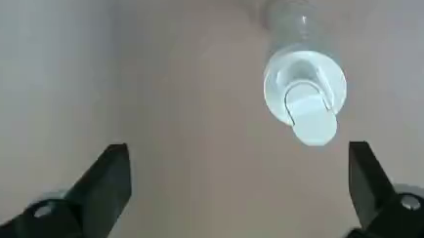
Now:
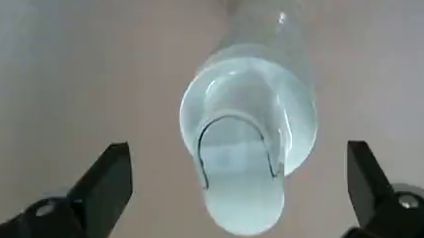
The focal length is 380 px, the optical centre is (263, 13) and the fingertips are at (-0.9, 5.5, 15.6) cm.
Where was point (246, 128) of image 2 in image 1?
[308, 88]
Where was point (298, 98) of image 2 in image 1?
[332, 69]
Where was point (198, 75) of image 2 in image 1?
[268, 71]
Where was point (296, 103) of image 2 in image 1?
[332, 72]
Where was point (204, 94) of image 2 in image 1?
[276, 81]
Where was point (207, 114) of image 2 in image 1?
[283, 89]
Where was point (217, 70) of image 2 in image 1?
[278, 65]
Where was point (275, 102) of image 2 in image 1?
[319, 74]
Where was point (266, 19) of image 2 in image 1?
[294, 23]
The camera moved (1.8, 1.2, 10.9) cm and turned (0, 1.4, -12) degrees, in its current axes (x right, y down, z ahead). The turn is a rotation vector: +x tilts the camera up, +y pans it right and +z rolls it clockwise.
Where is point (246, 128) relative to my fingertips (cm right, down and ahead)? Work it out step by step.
Match in image 1: (308, 88)
Lens distortion: small
Corrected for the turn = (308, 88) rotated by (0, -1.4, 12) degrees = (282, 95)
Disparity in x = 282 - 246 = 36 px
Pixels from centre = 282 - 263 = 19 px
Depth = (focal length * move right - pixels from centre * move ahead) / disparity = (380 * 1.8 - 19 * 10.9) / 36 = (684 - 207.1) / 36 = 476.9 / 36 = 13.2 cm
Right of the camera = (x - centre x) * depth / focal length = (246 - 263) * 13.2 / 380 = -0.6 cm
Down from the camera = (y - centre y) * depth / focal length = (128 - 13) * 13.2 / 380 = 4.0 cm
Offset = (right, down, depth) - fingertips = (-0.6, 4.0, 13.2) - (-0.9, 5.5, 15.6) = (0.3, -1.5, -2.4) cm
Between the fingers? maybe
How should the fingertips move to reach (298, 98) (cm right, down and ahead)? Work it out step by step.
Match in image 1: (332, 69)
Lens distortion: small
Corrected for the turn = (332, 69) rotated by (0, -1.4, 12) degrees = (309, 81)
Disparity in y = 81 - 98 = -17 px
Pixels from centre = 81 - 13 = 68 px
Depth = (focal length * move down - pixels from centre * move ahead) / disparity = (380 * 1.2 - 68 * 10.9) / (-17) = (456 - 741.2) / (-17) = -285.2 / (-17) = 16.8 cm
Right of the camera = (x - centre x) * depth / focal length = (298 - 263) * 16.8 / 380 = 1.5 cm
Down from the camera = (y - centre y) * depth / focal length = (98 - 13) * 16.8 / 380 = 3.8 cm
Offset = (right, down, depth) - fingertips = (1.5, 3.8, 16.8) - (-0.9, 5.5, 15.6) = (2.4, -1.7, 1.2) cm
Between the fingers? maybe
